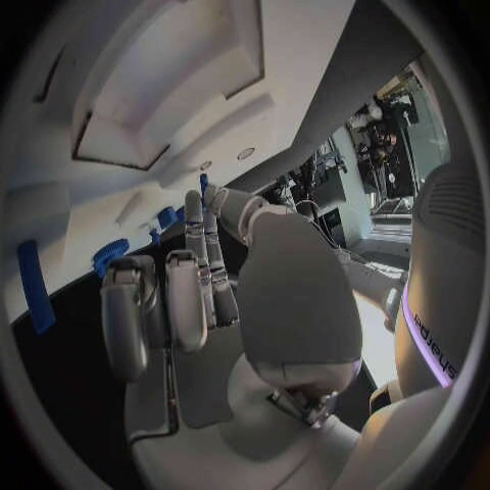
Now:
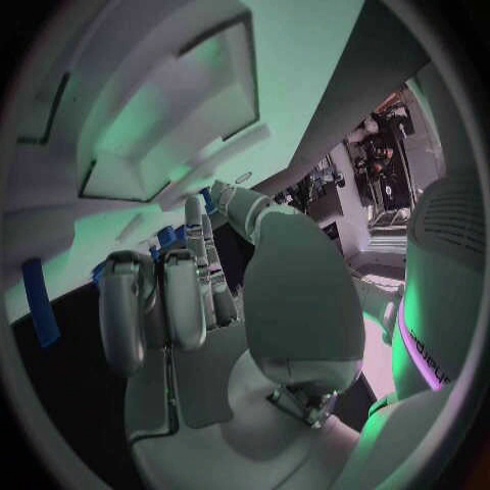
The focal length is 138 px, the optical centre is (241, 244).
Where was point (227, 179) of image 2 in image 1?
[229, 154]
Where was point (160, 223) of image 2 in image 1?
[161, 203]
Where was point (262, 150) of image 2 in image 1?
[265, 124]
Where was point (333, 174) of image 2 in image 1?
[335, 159]
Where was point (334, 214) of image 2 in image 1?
[336, 200]
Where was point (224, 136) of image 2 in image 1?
[226, 94]
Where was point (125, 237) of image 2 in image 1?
[124, 219]
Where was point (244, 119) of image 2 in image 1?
[248, 78]
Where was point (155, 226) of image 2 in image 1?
[155, 206]
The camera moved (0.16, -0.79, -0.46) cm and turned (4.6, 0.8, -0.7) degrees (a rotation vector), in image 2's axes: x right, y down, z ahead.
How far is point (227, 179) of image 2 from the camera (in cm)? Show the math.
Same point in image 1: (229, 154)
Lens distortion: too large to triangulate
Depth ~ 14.0 cm
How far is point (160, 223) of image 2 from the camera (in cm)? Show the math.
Same point in image 1: (161, 203)
Lens distortion: too large to triangulate
Depth ~ 14.7 cm
